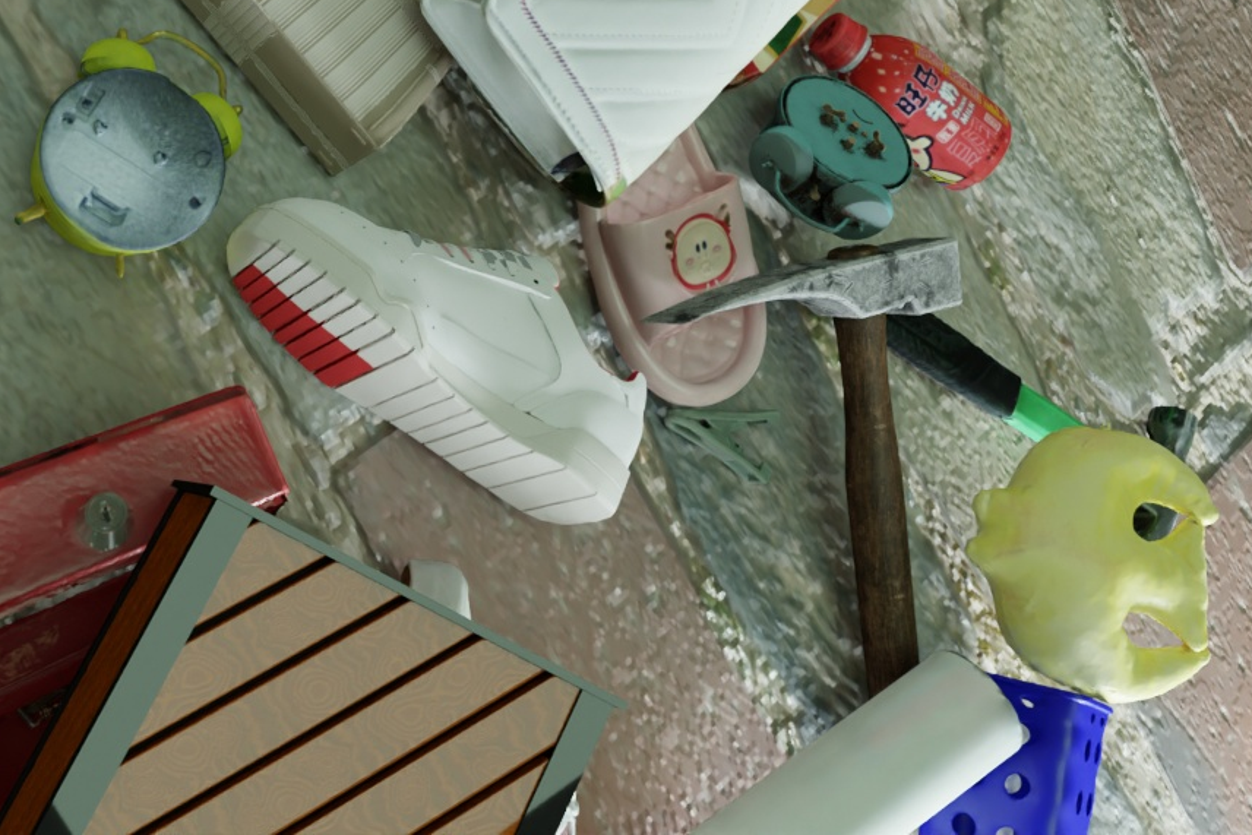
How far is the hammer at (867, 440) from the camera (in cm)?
75.8
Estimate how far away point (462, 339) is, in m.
0.625
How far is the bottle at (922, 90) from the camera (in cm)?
83.2
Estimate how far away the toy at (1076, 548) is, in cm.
81.6
